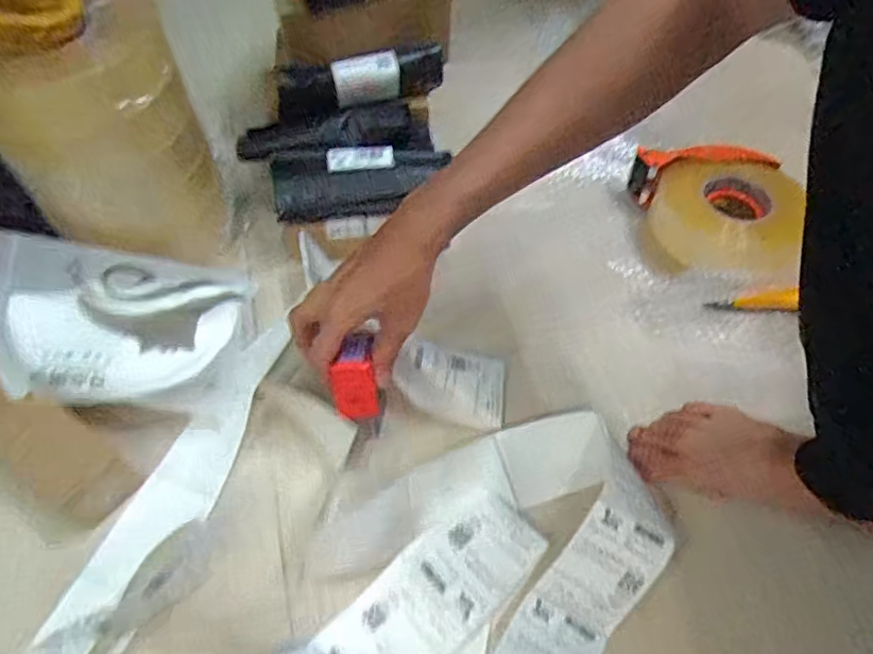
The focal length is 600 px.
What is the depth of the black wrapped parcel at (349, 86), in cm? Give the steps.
Edges: (277, 95), (444, 66)
True size: about 20.5 cm
Size in pixels = sqrt((444 - 277)^2 + (95 - 66)^2) = 169 px
Distance from the camera = focal length * true size / size in pixels = 600 * 20.5 / 169 = 72.8 cm
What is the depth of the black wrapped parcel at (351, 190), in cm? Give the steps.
Edges: (272, 182), (451, 161)
True size: about 21.1 cm
Size in pixels = sqrt((451 - 272)^2 + (182 - 161)^2) = 180 px
Distance from the camera = focal length * true size / size in pixels = 600 * 21.1 / 180 = 70.3 cm
